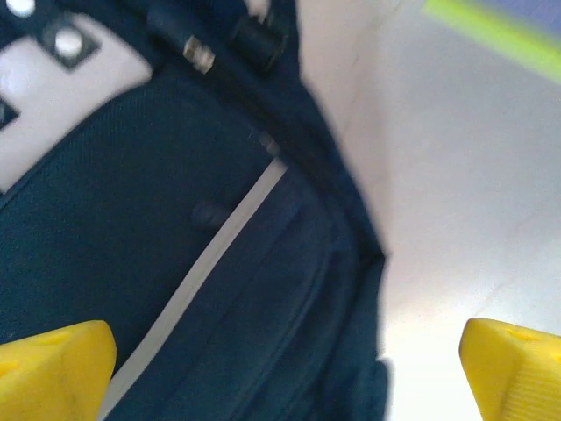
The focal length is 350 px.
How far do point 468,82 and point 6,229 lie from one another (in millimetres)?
350

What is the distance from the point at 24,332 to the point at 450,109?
33.1 centimetres

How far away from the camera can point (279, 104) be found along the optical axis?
0.20 m

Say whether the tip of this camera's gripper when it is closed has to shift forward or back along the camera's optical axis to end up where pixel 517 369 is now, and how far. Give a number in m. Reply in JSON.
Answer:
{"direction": "back", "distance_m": 0.021}

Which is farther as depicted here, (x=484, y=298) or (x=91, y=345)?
(x=484, y=298)

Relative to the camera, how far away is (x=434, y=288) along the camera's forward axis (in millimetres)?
269

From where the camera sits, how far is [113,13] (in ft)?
0.65

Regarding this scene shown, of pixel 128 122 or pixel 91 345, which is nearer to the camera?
pixel 91 345

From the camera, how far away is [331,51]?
0.28 m

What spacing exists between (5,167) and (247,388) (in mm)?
171

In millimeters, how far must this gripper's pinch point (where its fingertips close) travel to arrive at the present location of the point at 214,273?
95

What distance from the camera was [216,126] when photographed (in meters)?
0.20

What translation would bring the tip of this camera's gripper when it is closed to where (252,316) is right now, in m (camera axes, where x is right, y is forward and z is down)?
(-0.017, 0.091, 0.022)

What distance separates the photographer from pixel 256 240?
18.8 cm

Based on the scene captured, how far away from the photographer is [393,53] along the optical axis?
11.53 inches

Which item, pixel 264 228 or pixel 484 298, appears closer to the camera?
pixel 264 228

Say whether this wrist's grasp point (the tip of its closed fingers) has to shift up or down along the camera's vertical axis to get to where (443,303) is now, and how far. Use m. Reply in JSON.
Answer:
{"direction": "down", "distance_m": 0.039}

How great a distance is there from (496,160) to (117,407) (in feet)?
1.06

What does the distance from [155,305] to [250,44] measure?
0.16 m

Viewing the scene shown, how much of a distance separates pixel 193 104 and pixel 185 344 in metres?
0.13

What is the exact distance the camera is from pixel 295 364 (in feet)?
0.62

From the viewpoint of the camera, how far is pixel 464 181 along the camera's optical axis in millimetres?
286

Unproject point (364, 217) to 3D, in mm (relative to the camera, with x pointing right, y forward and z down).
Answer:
(50, 208, 5)

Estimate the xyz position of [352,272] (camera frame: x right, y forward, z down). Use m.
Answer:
(0.042, 0.203, 0.037)

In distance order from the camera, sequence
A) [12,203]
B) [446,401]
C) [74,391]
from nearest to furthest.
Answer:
1. [74,391]
2. [12,203]
3. [446,401]

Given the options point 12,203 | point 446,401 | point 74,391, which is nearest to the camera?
point 74,391

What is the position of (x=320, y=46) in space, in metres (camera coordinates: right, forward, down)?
(0.033, 0.284, -0.135)
